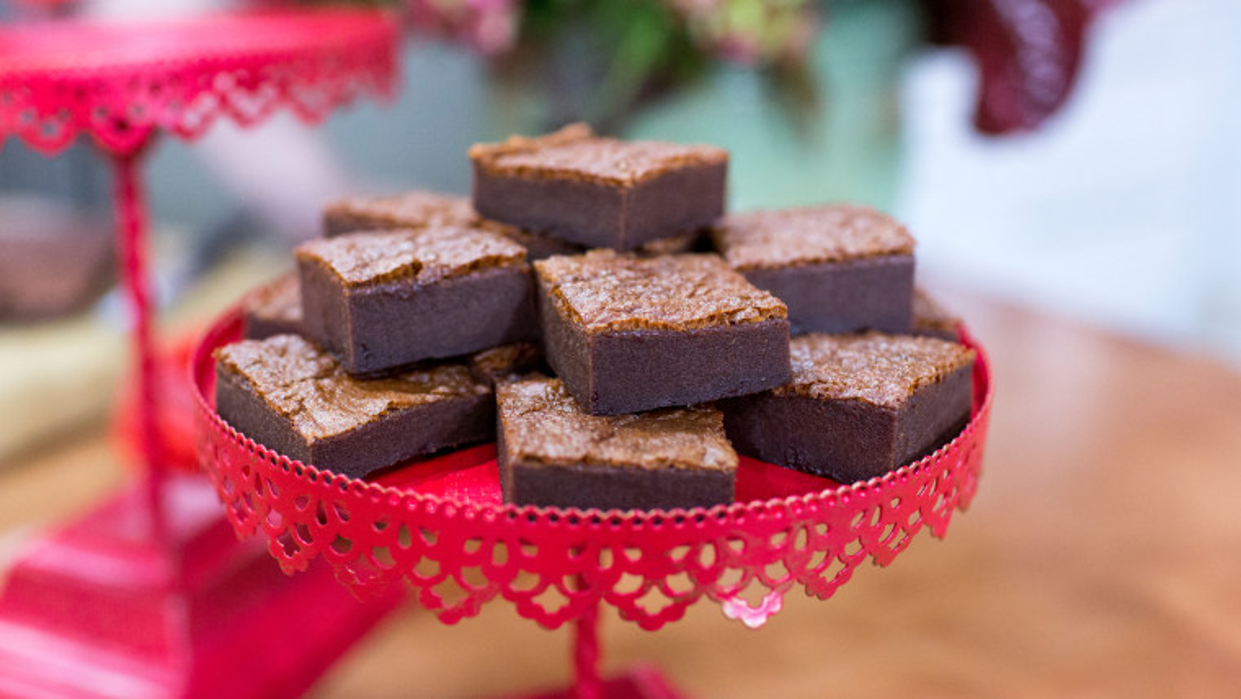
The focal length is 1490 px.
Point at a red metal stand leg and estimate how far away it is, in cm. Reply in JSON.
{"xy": [141, 320], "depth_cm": 47.0}
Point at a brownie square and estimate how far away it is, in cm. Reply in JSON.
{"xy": [346, 407], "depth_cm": 33.3}
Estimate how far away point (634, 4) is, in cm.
62.8
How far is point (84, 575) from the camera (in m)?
0.50
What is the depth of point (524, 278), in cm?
35.9
